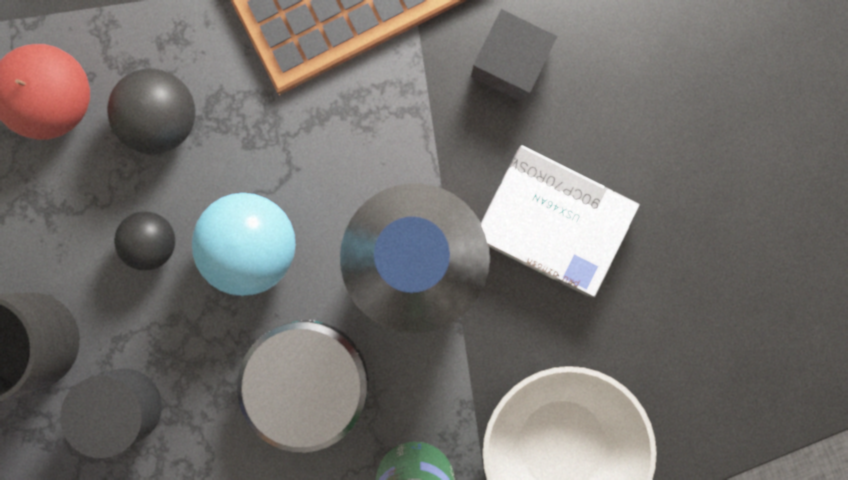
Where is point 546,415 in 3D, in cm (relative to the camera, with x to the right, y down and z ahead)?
(8.4, 12.0, 70.1)

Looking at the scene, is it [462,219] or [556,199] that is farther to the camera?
[556,199]

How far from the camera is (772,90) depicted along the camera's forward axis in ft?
2.33

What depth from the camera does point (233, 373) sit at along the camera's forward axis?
0.70m

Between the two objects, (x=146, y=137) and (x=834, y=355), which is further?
(x=834, y=355)

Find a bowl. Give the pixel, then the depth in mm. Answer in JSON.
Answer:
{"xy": [569, 430], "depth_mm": 700}

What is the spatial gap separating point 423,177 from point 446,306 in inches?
8.80

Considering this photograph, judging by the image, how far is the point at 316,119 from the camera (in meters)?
0.71

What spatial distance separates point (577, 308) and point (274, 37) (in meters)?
0.28

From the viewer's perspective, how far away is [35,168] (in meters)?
0.71

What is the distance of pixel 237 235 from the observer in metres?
0.64

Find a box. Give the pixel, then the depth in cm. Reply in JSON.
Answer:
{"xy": [557, 221], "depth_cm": 68.0}

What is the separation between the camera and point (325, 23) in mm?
697

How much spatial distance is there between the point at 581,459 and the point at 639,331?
3.78 inches

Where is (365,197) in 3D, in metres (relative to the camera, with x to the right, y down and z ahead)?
(-0.040, -0.029, 0.707)

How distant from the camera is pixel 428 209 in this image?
19.20 inches

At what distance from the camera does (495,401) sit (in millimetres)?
705

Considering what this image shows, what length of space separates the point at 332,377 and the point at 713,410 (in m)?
0.26

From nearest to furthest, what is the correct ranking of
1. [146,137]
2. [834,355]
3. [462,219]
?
[462,219] → [146,137] → [834,355]
